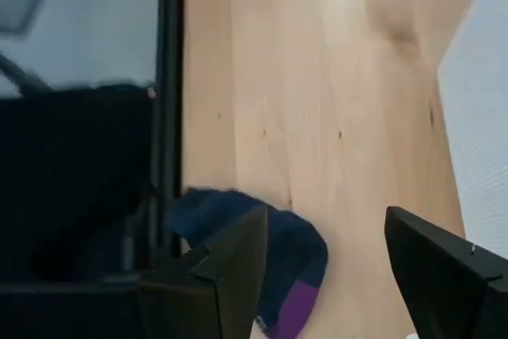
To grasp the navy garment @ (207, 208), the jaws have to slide left.
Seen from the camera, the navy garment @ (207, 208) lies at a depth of 23 cm.
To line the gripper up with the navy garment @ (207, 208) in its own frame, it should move 8 cm to the left and 5 cm down.
